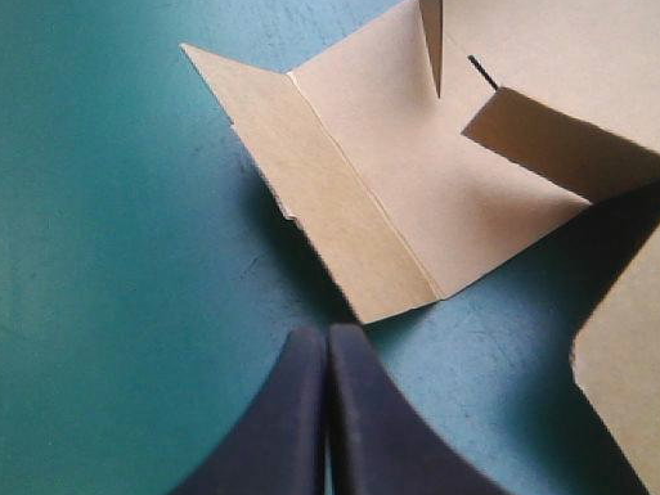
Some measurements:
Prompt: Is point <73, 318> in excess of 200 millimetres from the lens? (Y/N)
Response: Y.

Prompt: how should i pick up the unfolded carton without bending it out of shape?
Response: pinch it gently by the edge of a flap and lift slowly, since thin card creases easily.

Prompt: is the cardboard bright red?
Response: no, the cardboard is plain brown.

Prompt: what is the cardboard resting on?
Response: the cardboard is on a teal-green surface.

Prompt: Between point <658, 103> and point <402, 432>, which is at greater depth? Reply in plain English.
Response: Of the two, point <658, 103> and point <402, 432>, the farther is point <658, 103>.

